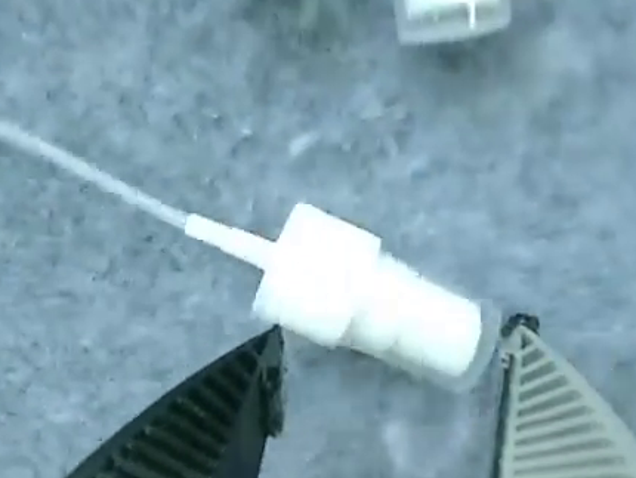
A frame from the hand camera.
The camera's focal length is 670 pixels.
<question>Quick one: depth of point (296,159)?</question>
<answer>124 millimeters</answer>
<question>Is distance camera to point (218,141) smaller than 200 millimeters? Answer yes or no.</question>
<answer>yes</answer>
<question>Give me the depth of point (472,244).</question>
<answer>123 millimeters</answer>
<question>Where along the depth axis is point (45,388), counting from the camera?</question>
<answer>154 millimeters</answer>
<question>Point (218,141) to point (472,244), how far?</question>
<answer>51 millimeters</answer>
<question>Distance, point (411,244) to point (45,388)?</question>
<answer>93 millimeters</answer>
